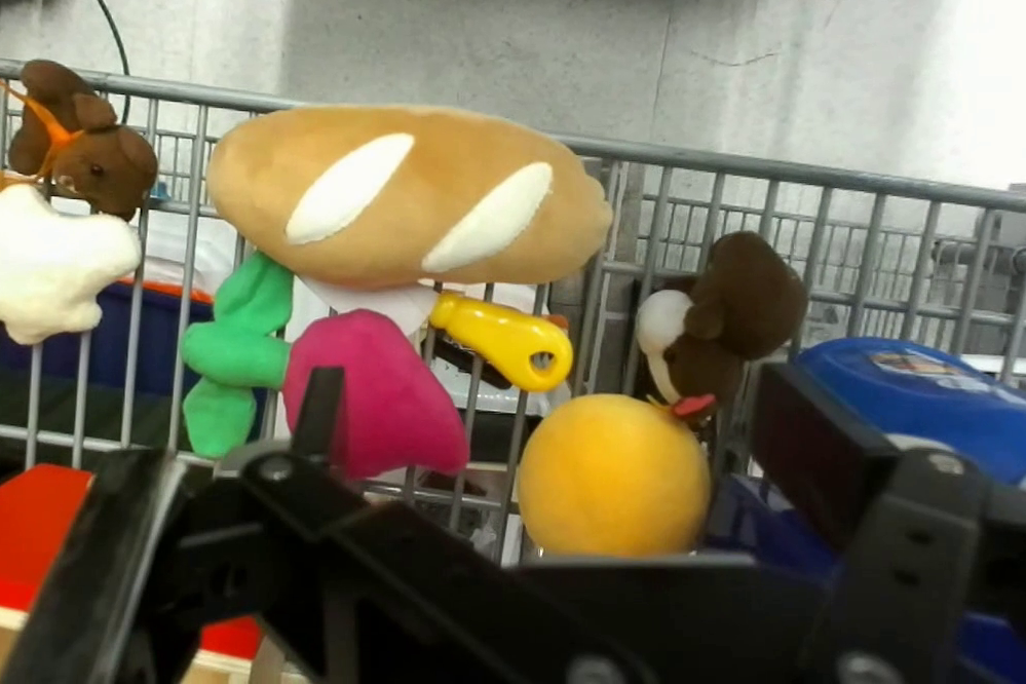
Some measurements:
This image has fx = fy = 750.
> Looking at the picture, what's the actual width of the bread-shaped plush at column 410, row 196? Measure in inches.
2.4 in
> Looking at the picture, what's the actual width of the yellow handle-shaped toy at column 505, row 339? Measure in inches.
0.9 in
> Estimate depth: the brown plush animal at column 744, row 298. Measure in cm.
25.3 cm
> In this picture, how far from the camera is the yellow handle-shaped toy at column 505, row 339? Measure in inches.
11.2 in
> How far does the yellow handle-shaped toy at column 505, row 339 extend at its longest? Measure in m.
0.057 m
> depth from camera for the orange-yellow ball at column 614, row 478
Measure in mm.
251 mm
